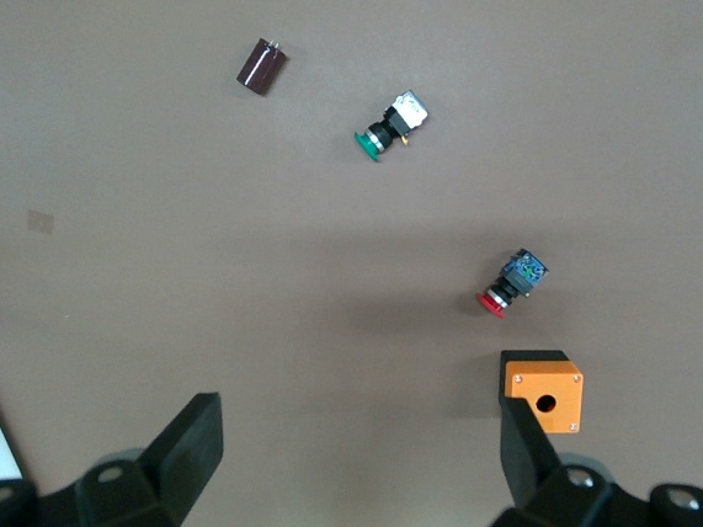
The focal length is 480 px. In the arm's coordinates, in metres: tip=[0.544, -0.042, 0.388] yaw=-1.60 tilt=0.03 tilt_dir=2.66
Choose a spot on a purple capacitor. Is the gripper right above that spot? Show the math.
Purple capacitor: pixel (266, 59)
Where the gripper would land: (389, 236)
Gap right in the picture ≈ -0.125 m
Gap up in the picture ≈ 0.192 m
Picture right, in the arm's axes = (cos(yaw), sin(yaw)) = (cos(-1.60), sin(-1.60)) = (-0.029, -1.000)
Picture up, in the arm's axes = (-sin(yaw), cos(yaw)) = (1.000, -0.029)
Move = gap right * picture right + gap up * picture up = -0.125 * (-0.029, -1.000) + 0.192 * (1.000, -0.029) = (0.196, 0.119) m
New position = tip + move = (0.544, -0.042) + (0.196, 0.119) = (0.740, 0.077) m
Length of the move = sqrt(0.196^2 + 0.119^2) = 0.229 m
Lined up (within 0.02 m)? 0.229 >= 0.02, so no
